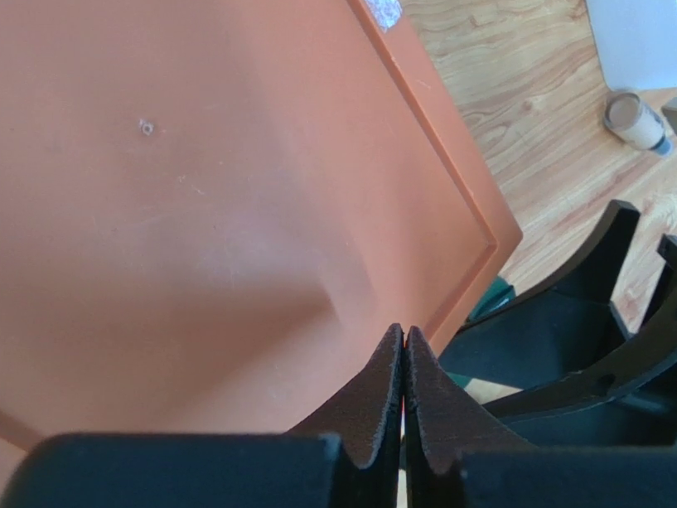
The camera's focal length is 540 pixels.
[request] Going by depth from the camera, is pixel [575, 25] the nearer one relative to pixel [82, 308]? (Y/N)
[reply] N
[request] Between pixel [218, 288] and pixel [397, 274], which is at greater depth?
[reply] Pixel [397, 274]
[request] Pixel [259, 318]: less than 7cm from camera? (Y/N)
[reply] N
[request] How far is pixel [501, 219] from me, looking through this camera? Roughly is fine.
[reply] 20cm
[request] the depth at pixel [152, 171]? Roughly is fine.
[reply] 13cm
